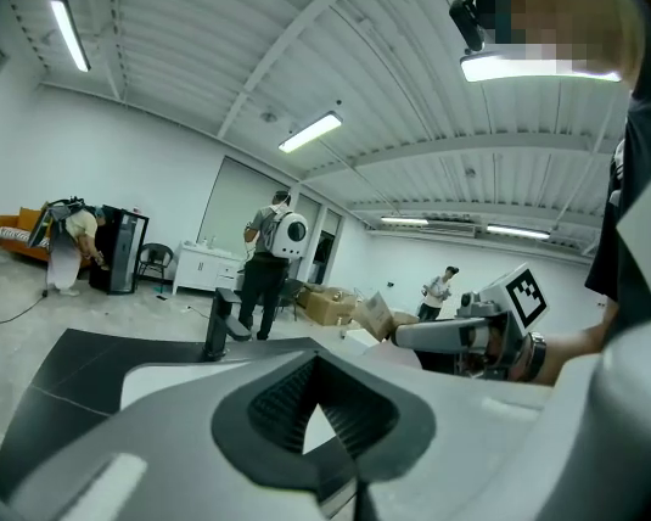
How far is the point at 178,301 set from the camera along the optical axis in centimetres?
205.3

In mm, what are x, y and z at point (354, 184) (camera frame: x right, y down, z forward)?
(612, -1566, 3615)

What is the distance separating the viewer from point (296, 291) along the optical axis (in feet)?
9.479

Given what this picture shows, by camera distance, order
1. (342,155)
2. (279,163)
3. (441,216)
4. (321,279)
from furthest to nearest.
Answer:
1. (321,279)
2. (441,216)
3. (279,163)
4. (342,155)

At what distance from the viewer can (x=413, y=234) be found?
4.355 meters

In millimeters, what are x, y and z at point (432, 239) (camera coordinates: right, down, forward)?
(2637, -522, 4196)

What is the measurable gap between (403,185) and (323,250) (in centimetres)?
241.2

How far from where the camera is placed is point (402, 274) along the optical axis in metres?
4.617

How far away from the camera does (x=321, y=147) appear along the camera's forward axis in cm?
270.3

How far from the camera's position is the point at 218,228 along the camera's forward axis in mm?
3049

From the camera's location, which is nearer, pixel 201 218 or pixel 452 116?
pixel 452 116

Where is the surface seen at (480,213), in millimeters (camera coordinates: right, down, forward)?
(2715, -816, 2672)

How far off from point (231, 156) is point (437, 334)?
3.902 m

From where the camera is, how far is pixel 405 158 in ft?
6.989

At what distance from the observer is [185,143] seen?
7.543 ft

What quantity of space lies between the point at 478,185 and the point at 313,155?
275.8cm

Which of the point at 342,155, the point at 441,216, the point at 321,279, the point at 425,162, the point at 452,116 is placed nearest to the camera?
the point at 452,116

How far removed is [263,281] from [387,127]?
2.284m

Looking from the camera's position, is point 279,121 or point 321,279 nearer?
point 279,121

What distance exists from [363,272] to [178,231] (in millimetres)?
4466

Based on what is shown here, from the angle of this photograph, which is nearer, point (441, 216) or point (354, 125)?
point (354, 125)

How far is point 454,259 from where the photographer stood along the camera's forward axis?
388.7cm

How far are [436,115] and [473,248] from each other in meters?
3.366
